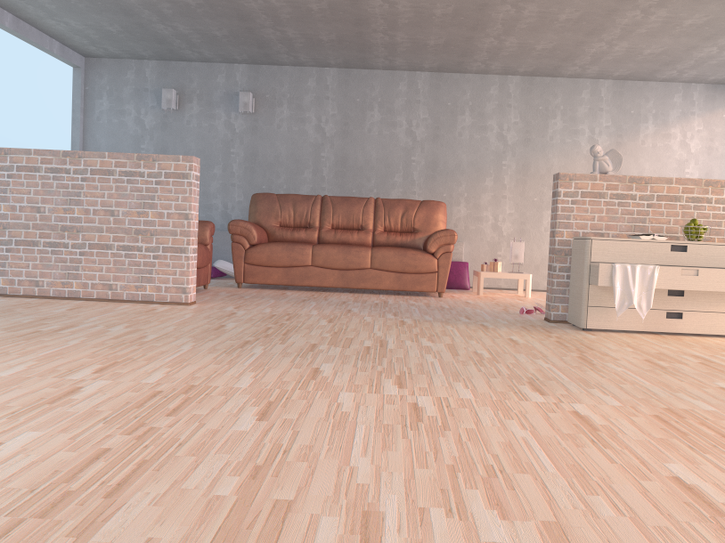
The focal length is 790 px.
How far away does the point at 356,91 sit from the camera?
915 cm

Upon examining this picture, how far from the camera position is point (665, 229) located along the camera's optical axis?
549cm

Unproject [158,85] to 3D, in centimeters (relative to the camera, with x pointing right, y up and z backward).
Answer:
(-237, 216, -922)

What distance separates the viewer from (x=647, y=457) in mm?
2059

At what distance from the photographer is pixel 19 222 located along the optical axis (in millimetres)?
5644

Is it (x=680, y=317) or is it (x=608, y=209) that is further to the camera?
(x=608, y=209)

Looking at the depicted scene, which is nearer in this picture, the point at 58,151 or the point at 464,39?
the point at 58,151

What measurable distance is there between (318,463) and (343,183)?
746 cm

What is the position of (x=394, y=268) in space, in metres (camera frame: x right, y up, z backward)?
(0.30, 0.03, -7.46)

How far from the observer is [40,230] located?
5639 millimetres

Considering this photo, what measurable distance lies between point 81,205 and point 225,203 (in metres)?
3.67

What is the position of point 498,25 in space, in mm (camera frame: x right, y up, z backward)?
(1205, 2183, -7015)

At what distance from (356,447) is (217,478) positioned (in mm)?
431

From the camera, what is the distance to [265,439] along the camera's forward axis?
2086mm

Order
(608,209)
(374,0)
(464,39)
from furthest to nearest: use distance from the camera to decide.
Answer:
(464,39), (374,0), (608,209)

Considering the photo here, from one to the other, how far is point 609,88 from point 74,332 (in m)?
7.06

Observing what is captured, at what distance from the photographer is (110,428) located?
83.9 inches

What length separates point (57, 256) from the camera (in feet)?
18.5

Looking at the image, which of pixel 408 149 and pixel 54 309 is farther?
pixel 408 149

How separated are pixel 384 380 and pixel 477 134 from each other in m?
6.54

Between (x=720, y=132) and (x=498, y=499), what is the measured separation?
854cm

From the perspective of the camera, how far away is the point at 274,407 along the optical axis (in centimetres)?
248

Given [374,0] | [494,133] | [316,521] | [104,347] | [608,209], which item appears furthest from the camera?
[494,133]
